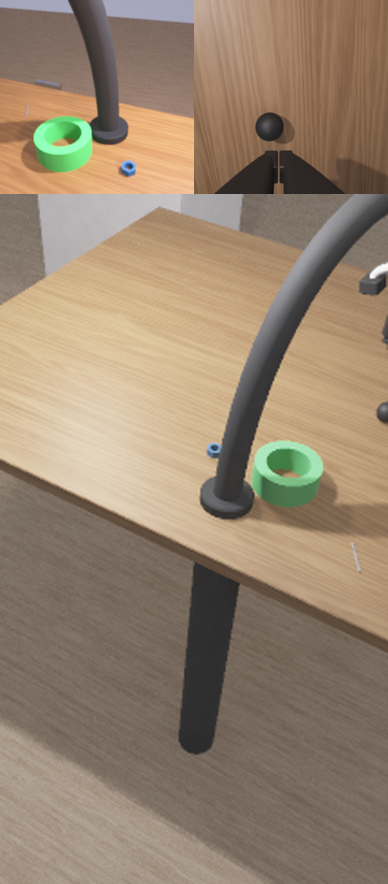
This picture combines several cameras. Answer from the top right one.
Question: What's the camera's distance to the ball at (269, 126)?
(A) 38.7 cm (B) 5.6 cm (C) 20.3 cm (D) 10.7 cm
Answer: (C) 20.3 cm

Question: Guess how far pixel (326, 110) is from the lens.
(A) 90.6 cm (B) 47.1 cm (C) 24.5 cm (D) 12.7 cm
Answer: (C) 24.5 cm

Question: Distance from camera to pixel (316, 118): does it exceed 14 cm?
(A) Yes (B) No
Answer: (A) Yes

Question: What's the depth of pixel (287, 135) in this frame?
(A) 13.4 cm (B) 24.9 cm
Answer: (B) 24.9 cm

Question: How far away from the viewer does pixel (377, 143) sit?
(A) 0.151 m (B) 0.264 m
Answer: (B) 0.264 m

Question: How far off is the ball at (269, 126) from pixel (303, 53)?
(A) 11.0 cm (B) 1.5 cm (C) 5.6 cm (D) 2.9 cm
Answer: (A) 11.0 cm

